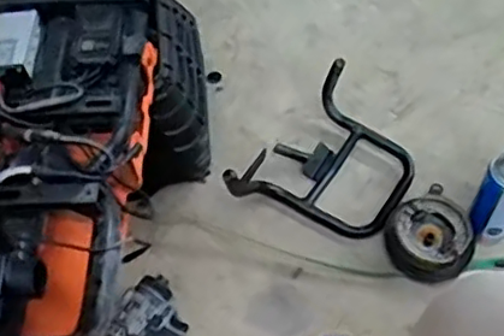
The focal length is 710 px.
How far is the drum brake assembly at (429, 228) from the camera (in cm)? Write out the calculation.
Edges: (408, 199), (452, 279)
Actual span ≈ 13.3 cm
Span in pixels = √((452 − 408)² + (279 − 199)²) = 91 px
Depth = focal length × actual span ÷ span in pixels = 710 × 13.3 ÷ 91 = 103.8 cm
